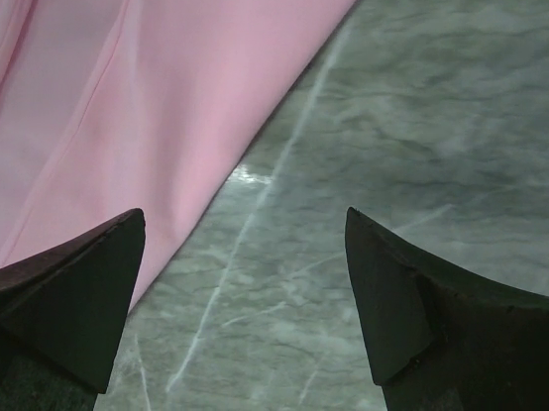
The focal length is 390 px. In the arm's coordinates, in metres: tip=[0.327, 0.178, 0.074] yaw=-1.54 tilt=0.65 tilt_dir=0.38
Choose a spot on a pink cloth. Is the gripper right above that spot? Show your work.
Pink cloth: pixel (111, 69)
Going straight down, the gripper lands at: (276, 176)
Gap right in the image ≈ -0.091 m
Gap up in the image ≈ 0.055 m
Image right, in the arm's axes = (cos(yaw), sin(yaw)) = (cos(-1.54), sin(-1.54)) = (0.031, -1.000)
Image up, in the arm's axes = (-sin(yaw), cos(yaw)) = (1.000, 0.031)
Move = gap right * image right + gap up * image up = -0.091 * (0.031, -1.000) + 0.055 * (1.000, 0.031) = (0.052, 0.093) m
New position = tip + move = (0.327, 0.178) + (0.052, 0.093) = (0.379, 0.271) m
Distance to move = sqrt(0.052^2 + 0.093^2) = 0.107 m
Lined up (within 0.02 m)? 0.107 >= 0.02, so no
